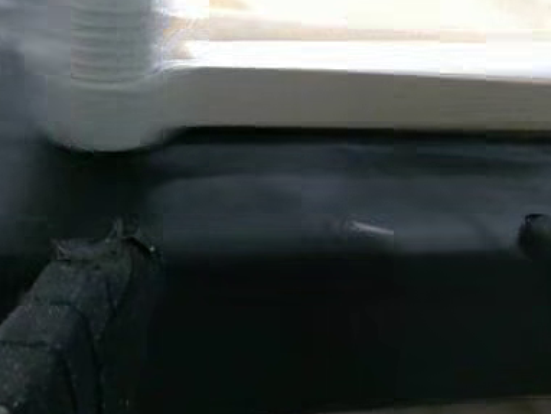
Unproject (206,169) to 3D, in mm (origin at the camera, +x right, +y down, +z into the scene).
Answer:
(-21, -11, 184)

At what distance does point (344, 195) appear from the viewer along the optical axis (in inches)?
7.39

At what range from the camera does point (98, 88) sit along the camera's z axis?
0.177m

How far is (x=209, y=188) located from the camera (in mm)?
179

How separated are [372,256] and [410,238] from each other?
0.015m

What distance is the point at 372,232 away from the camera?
0.589 feet

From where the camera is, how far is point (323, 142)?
204 millimetres

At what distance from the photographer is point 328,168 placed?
0.195m

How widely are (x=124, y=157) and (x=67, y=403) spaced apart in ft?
0.398

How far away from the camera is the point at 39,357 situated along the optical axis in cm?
6.7

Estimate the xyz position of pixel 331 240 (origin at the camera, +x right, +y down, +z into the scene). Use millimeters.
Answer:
(16, 10, 174)

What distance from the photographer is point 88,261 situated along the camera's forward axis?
3.31 inches

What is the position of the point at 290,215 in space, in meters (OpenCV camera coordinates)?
(0.004, 0.003, 0.178)

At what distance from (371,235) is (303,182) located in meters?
0.028

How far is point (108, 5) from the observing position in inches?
6.46

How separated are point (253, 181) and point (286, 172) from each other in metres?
0.012
